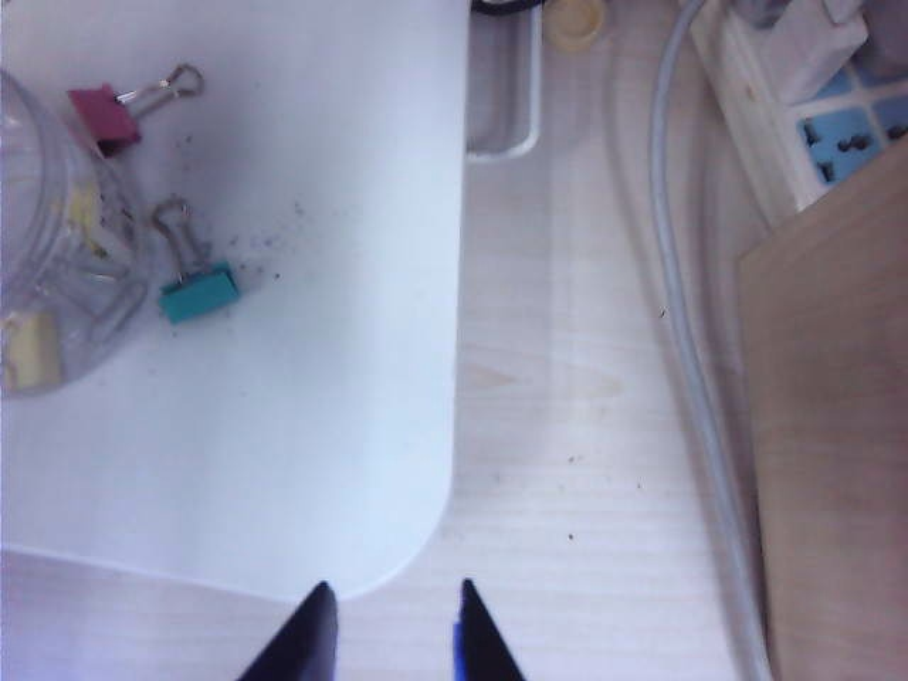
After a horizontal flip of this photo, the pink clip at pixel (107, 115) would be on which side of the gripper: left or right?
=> Right
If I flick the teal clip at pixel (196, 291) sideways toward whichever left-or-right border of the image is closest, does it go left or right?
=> Left
